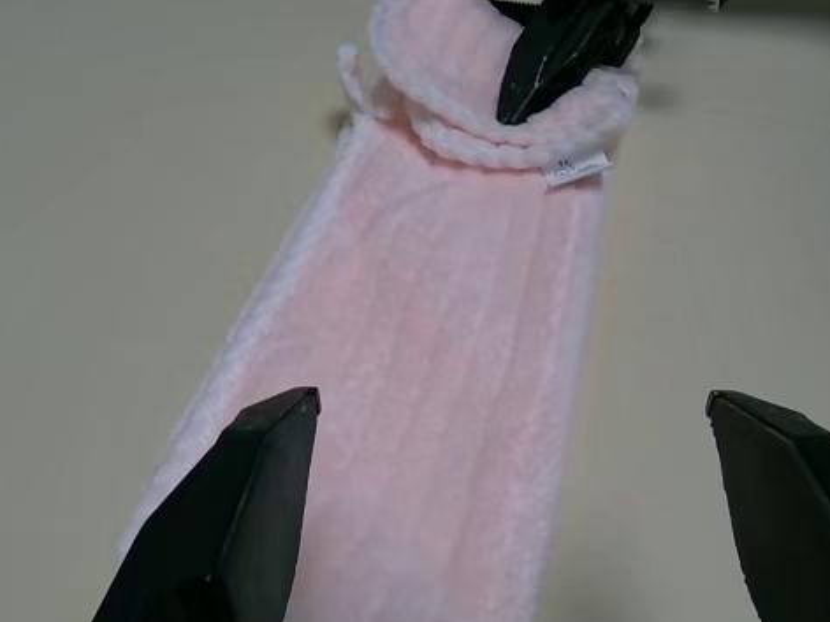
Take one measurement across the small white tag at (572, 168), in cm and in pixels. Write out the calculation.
True size ≈ 2.7 cm
Edges: (546, 177), (606, 157)
Apparent size = √((606 - 546)² + (177 - 157)²) = 63 px
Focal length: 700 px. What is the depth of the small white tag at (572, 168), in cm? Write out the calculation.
Distance from the camera = focal length × true size / apparent size = 700 × 2.7 / 63 = 30.0 cm
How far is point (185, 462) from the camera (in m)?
0.213
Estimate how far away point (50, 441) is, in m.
0.228
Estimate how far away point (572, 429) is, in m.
0.221
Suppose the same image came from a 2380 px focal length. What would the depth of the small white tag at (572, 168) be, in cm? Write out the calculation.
Distance from the camera = focal length × true size / apparent size = 2380 × 2.7 / 63 = 102.0 cm
